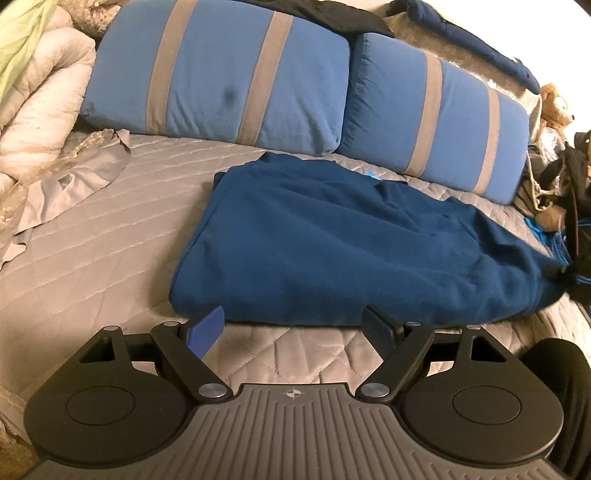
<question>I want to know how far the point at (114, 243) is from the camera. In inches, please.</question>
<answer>9.9 inches</answer>
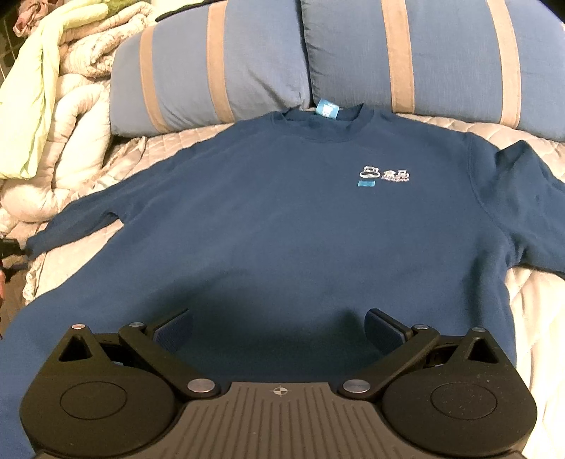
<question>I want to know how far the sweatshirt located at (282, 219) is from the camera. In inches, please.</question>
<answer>10.6 inches</answer>
